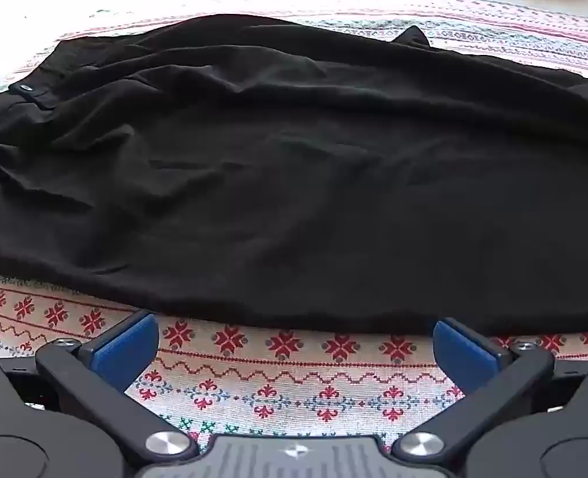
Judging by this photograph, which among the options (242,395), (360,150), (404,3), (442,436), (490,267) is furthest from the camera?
(404,3)

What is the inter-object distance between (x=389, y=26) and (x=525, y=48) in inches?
7.13

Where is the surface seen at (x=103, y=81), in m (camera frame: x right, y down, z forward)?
(-0.197, -0.161, 0.394)

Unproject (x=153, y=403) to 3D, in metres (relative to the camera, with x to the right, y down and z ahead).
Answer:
(-0.063, 0.075, 0.179)

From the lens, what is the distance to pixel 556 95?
299 mm

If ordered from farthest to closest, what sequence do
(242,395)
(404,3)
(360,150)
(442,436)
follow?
(404,3)
(360,150)
(242,395)
(442,436)

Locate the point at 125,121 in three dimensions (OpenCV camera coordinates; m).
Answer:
(-0.140, -0.097, 0.330)

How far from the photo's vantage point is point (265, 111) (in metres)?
0.333

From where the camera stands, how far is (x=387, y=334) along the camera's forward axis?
0.640ft

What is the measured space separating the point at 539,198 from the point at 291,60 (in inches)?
9.68

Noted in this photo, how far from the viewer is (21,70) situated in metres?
0.545

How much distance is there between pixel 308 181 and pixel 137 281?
122 mm

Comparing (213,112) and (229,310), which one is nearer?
(229,310)

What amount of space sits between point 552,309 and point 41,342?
0.268 m

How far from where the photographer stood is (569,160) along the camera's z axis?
0.282 m

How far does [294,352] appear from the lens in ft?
0.635

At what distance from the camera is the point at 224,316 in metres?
0.205

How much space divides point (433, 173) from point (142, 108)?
23.8 cm

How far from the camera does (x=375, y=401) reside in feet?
0.566

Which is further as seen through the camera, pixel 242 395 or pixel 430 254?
pixel 430 254

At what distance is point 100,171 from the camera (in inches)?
11.71

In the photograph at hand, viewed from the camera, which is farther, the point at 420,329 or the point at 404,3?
the point at 404,3

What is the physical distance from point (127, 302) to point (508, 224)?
0.222m
